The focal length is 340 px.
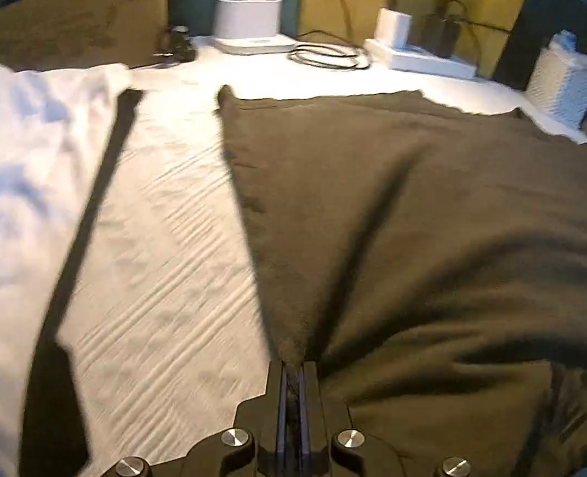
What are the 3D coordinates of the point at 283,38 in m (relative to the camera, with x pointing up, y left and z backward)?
(0.289, 0.014, -0.424)

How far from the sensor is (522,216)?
0.660 ft

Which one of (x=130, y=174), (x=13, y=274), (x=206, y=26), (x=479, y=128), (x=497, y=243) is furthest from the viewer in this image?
(x=206, y=26)

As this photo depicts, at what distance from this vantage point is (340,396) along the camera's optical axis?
115mm

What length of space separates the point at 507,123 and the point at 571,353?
307 millimetres

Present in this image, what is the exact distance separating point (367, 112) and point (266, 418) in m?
0.26

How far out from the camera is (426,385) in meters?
0.12

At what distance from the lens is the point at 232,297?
14.9 centimetres

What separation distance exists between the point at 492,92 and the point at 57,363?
0.62 meters

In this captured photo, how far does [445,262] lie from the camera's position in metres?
0.16

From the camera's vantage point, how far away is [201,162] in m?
0.21

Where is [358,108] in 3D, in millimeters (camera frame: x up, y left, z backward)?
(116, -56, -278)

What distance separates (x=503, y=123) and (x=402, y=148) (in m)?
0.21

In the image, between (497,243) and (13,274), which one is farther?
(497,243)

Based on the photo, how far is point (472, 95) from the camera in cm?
41.1

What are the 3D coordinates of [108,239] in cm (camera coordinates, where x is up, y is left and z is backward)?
(0.2, 9.9, -16.3)

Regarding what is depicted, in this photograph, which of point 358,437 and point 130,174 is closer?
point 358,437

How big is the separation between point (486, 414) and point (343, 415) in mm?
68

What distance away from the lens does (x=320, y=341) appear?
12.9 cm

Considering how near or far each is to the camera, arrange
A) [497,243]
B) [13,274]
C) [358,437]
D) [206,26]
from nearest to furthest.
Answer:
[358,437] < [13,274] < [497,243] < [206,26]

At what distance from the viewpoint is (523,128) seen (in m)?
0.34

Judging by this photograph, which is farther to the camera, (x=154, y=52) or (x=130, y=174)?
(x=154, y=52)

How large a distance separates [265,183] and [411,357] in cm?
12.5
